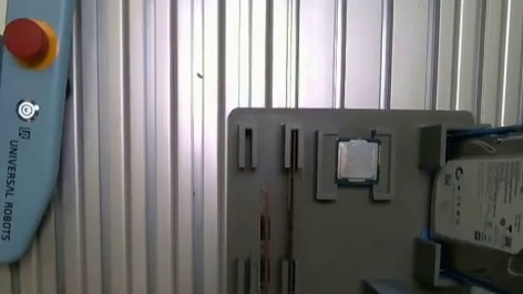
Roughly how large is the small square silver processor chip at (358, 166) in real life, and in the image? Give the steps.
True span ≈ 3.6 cm
Endpoints: (358, 139), (358, 184)
Span in pixels = 184 - 139 = 45 px
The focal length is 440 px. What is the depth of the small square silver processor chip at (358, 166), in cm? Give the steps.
Distance from the camera = focal length * true span / span in pixels = 440 * 3.6 / 45 = 35.2 cm
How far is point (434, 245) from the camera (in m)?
0.335
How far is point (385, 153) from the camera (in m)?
0.354
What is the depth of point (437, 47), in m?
0.363
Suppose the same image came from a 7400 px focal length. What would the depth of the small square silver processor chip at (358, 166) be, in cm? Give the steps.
Distance from the camera = focal length * true span / span in pixels = 7400 * 3.6 / 45 = 592.0 cm
